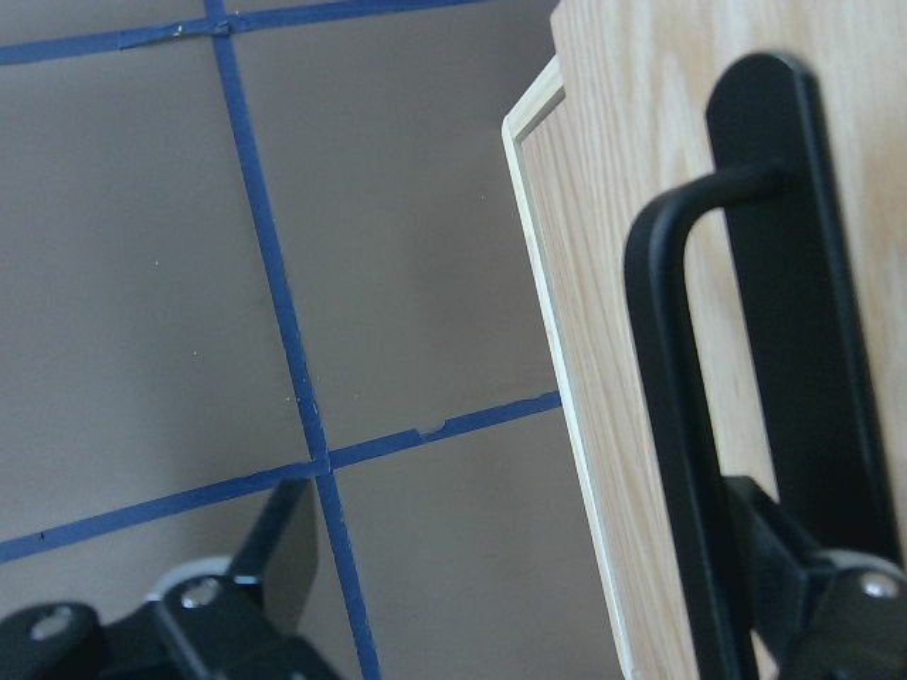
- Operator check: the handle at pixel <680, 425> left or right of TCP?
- Right
